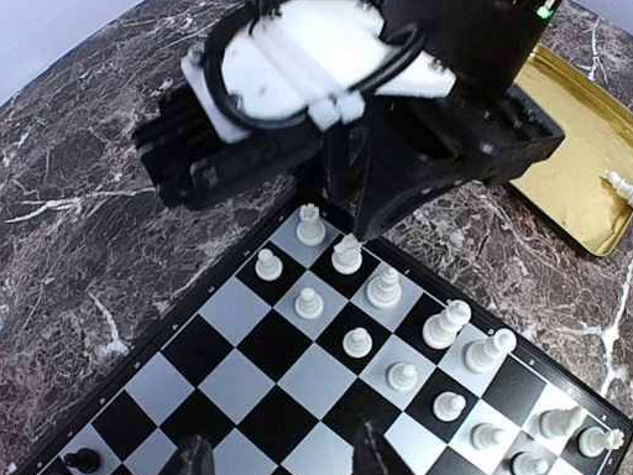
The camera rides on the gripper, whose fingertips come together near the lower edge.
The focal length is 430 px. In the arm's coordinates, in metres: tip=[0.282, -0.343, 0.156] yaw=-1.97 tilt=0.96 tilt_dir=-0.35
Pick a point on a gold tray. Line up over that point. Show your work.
Gold tray: pixel (607, 139)
Going straight down, the gripper lands at: (303, 455)
Gap right in the image ≈ 0.284 m
Gap up in the image ≈ 0.212 m
Image right, in the arm's axes = (cos(yaw), sin(yaw)) = (cos(-1.97), sin(-1.97)) = (-0.389, -0.921)
Image up, in the arm's axes = (-sin(yaw), cos(yaw)) = (0.921, -0.389)
Move = gap right × image right + gap up × image up = 0.284 × (-0.389, -0.921) + 0.212 × (0.921, -0.389) = (0.085, -0.344) m
Target = tip + move = (0.282, -0.343) + (0.085, -0.344) = (0.367, -0.687) m
Length of the move = √(0.085² + (-0.344)²) = 0.354 m
Lined up before moving (within 0.02 m)? 0.354 ≥ 0.02, so no
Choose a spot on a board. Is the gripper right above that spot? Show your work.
Board: pixel (244, 374)
Going straight down, the gripper lands at: (303, 455)
Gap right in the image ≈ -0.032 m
Gap up in the image ≈ 0.046 m
Image right, in the arm's axes = (cos(yaw), sin(yaw)) = (cos(-1.97), sin(-1.97)) = (-0.389, -0.921)
Image up, in the arm's axes = (-sin(yaw), cos(yaw)) = (0.921, -0.389)
Move = gap right × image right + gap up × image up = -0.032 × (-0.389, -0.921) + 0.046 × (0.921, -0.389) = (0.055, 0.012) m
Target = tip + move = (0.282, -0.343) + (0.055, 0.012) = (0.337, -0.331) m
Length of the move = √(0.055² + 0.012²) = 0.056 m
Lined up (within 0.02 m)? 0.056 ≥ 0.02, so no
